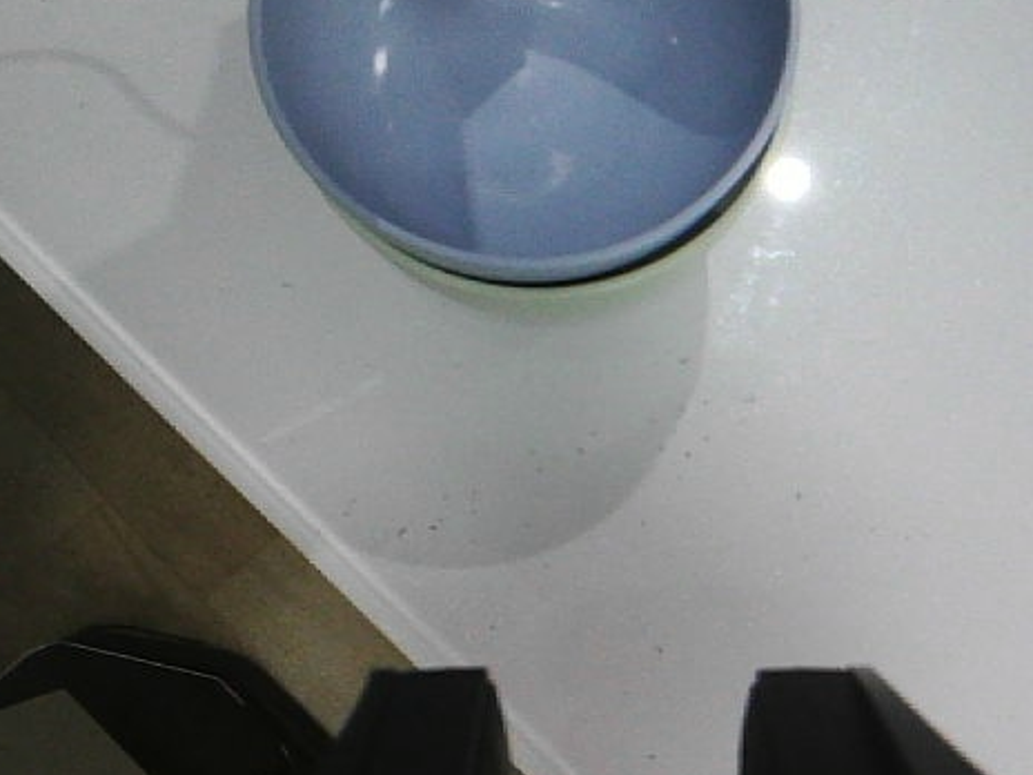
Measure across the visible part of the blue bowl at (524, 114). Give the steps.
True size ≈ 12.7 cm
Opposite edges: (270, 115), (778, 115)
Apparent size = 778 - 270 = 508 px
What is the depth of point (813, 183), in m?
0.357
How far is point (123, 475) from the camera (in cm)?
116.0
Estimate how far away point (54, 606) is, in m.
1.119
